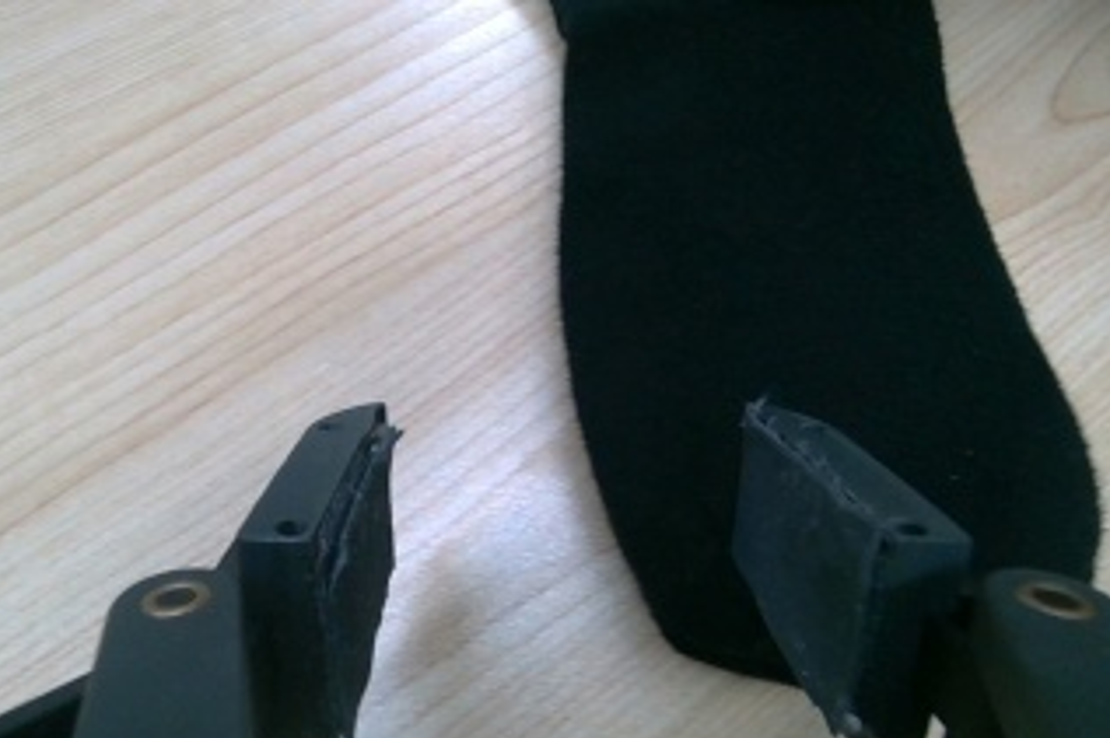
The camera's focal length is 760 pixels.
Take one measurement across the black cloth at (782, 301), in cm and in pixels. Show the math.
Real size ~ 8.9 cm
Edges: (571, 372), (990, 232)
Size in the image = sqrt((990 - 571)**2 + (372 - 232)**2) = 442 px
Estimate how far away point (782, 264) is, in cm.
14.0
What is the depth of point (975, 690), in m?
0.07
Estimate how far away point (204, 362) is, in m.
0.15
